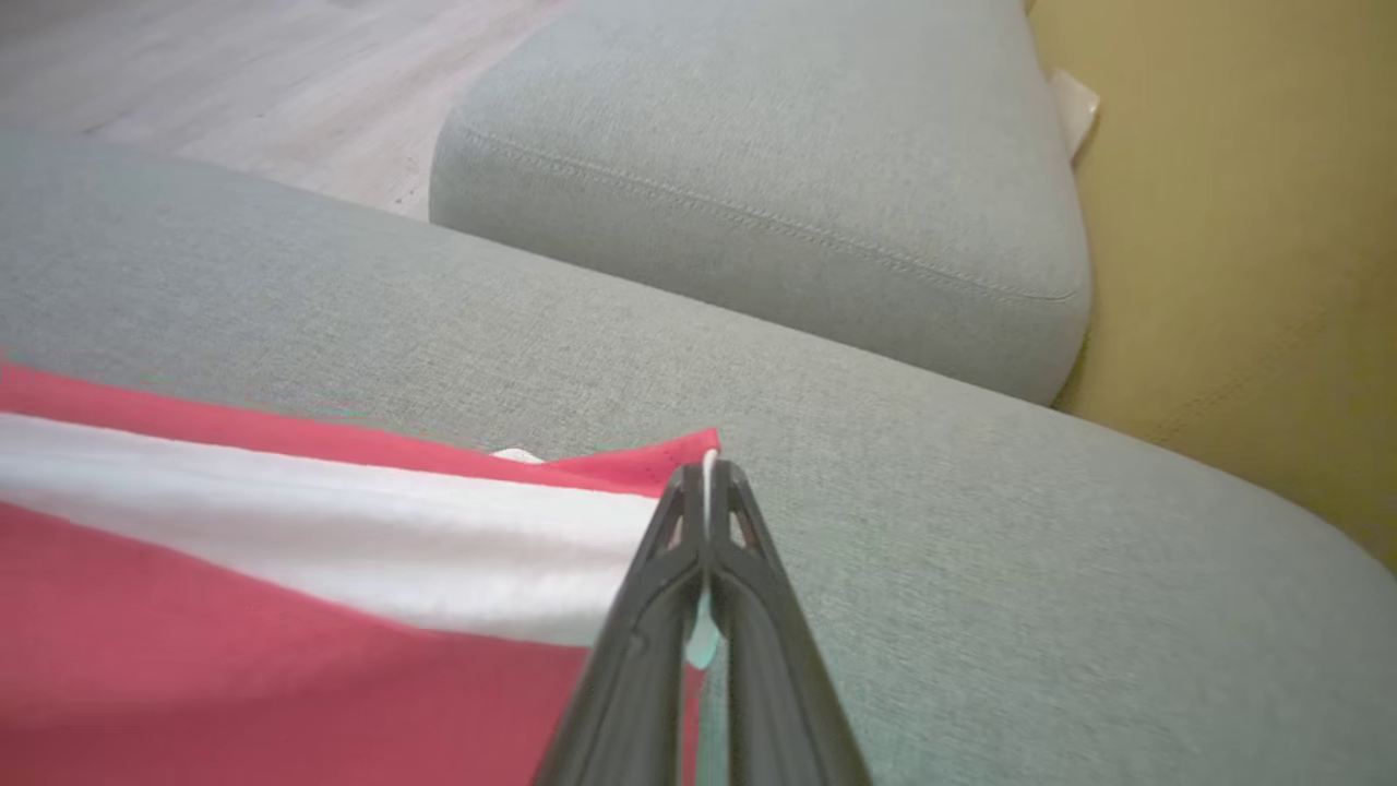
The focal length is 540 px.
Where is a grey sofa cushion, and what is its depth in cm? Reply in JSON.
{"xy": [783, 156], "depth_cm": 41.5}
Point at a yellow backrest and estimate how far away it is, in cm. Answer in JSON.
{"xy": [1239, 156], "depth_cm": 35.4}
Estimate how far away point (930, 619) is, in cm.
18.3
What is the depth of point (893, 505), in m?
0.210
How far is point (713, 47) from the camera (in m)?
0.502
